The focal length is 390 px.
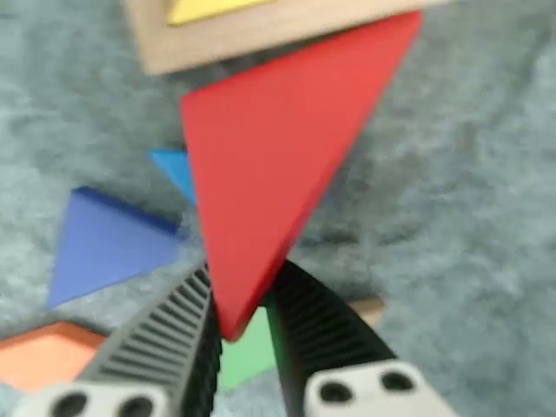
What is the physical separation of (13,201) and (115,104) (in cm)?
5.4

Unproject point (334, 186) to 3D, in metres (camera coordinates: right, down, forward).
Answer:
(0.020, -0.005, 0.123)

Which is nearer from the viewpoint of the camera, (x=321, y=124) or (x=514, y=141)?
(x=321, y=124)

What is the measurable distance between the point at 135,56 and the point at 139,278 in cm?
7.4

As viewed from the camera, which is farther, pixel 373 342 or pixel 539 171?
pixel 539 171

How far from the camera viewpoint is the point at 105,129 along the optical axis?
0.126 meters

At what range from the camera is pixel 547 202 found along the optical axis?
12.5cm

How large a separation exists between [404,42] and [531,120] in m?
0.059

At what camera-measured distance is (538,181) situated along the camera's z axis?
0.401 ft

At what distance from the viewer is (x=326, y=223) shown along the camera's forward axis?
0.129 metres

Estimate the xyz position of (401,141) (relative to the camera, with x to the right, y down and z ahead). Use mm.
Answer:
(40, -19, 118)

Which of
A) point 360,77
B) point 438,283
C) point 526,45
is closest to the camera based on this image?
point 360,77

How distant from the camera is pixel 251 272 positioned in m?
0.089

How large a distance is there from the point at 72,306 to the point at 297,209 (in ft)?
0.359

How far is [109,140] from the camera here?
0.127 meters

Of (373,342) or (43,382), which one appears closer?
(373,342)

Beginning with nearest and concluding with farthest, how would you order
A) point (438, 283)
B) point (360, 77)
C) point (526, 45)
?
point (360, 77), point (526, 45), point (438, 283)

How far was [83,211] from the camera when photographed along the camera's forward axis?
0.132 meters

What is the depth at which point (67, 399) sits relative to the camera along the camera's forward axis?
0.228ft

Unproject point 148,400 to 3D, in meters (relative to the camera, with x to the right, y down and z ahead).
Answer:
(-0.021, 0.034, 0.069)

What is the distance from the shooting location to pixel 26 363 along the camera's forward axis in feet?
0.500

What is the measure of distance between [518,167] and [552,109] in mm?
19

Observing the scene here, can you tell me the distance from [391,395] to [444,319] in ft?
0.267
